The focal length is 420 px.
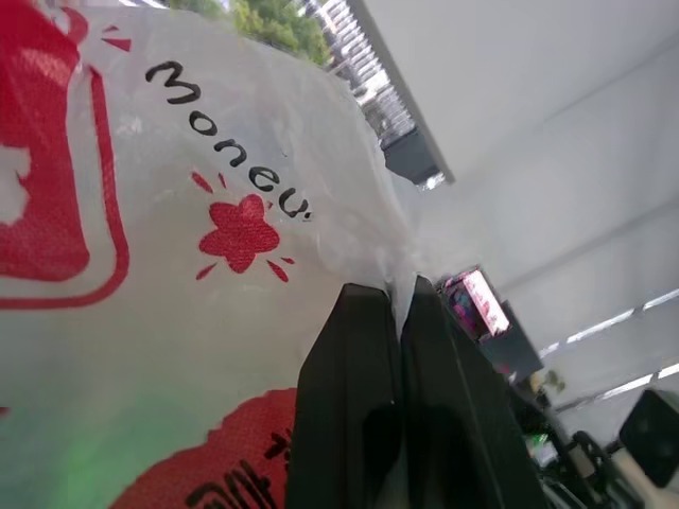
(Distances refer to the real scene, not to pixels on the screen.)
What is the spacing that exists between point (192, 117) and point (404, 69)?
3.239ft

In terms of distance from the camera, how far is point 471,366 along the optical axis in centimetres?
6.9

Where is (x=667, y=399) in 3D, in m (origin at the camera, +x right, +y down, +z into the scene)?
(0.168, 0.074, 0.210)

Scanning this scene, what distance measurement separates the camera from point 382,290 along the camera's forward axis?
84mm

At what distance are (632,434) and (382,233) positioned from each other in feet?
0.70

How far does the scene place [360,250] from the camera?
0.09m

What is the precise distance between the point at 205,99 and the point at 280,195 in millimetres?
37

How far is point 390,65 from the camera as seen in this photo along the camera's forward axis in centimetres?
97.3

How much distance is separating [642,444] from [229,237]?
0.753 ft

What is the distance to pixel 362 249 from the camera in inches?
3.63

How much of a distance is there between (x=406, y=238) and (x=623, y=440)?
0.22 metres

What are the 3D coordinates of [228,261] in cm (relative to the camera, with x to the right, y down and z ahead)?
(-3.4, 0.2, 12.9)

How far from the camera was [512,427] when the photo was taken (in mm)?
62

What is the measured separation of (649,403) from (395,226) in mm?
212

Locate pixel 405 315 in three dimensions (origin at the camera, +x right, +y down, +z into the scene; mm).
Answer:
(12, 11, 76)

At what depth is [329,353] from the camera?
7.1 cm

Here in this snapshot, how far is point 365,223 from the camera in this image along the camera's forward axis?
0.10 meters

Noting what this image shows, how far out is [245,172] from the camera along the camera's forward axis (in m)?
0.13

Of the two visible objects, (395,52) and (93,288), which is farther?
(395,52)
